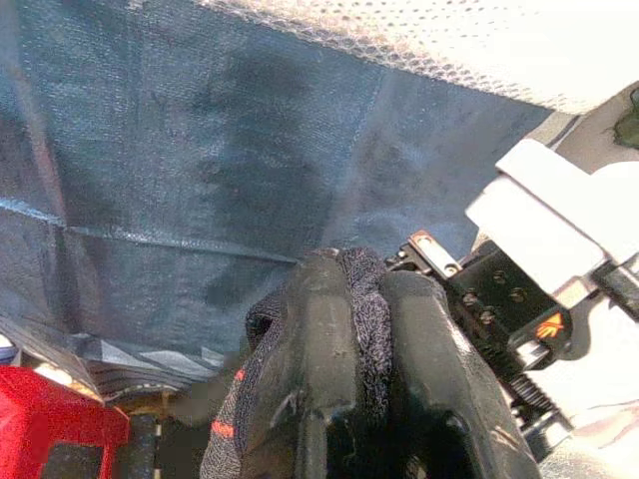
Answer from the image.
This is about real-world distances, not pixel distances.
The distance of the spot at x=25, y=221 from the spot at x=622, y=301 is about 38 cm.
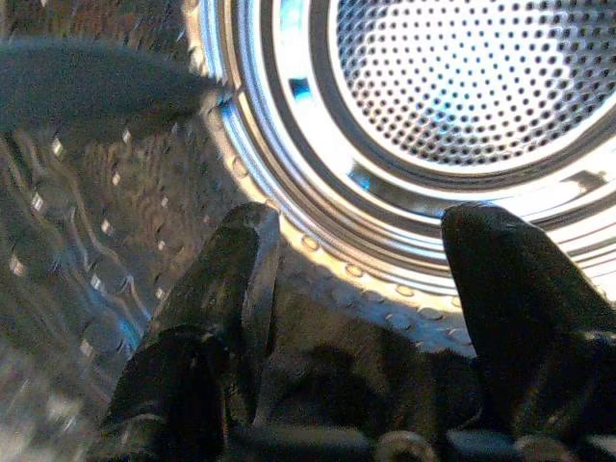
The distance of the spot at x=490, y=138 from the spot at x=243, y=38 is about 32 cm.
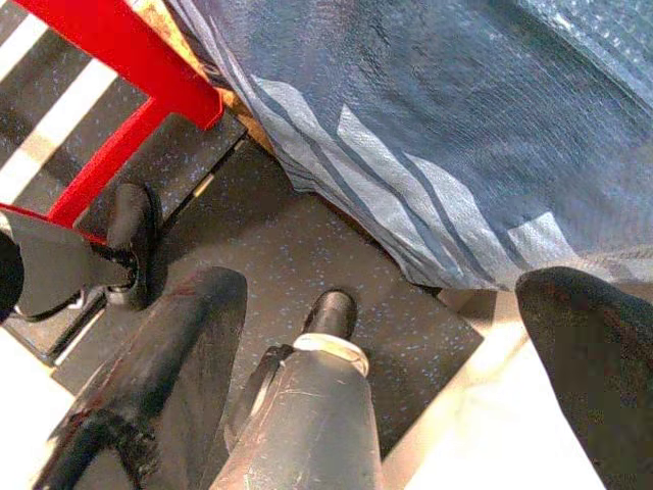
The distance of the spot at x=428, y=31 from the spot at x=197, y=95 is about 47 cm.
